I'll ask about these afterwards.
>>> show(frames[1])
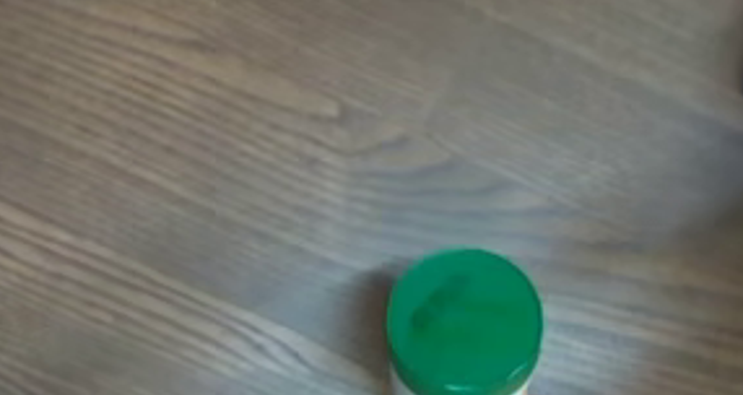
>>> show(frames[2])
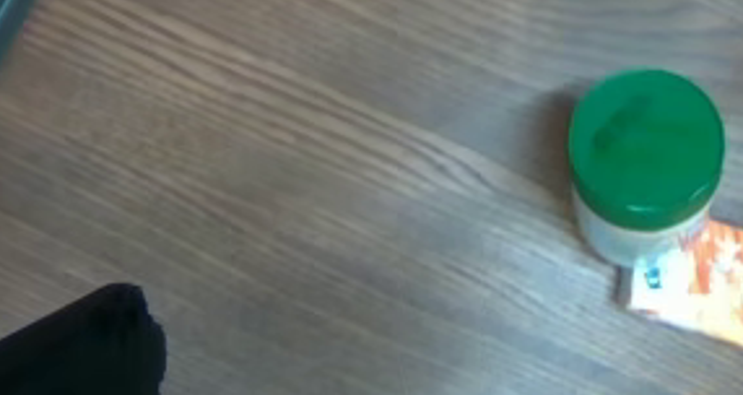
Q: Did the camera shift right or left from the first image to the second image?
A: left
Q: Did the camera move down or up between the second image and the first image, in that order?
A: up
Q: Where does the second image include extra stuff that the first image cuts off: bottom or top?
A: bottom
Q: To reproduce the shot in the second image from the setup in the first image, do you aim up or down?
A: down
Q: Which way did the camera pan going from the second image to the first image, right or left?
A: right
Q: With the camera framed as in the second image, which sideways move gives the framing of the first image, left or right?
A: right
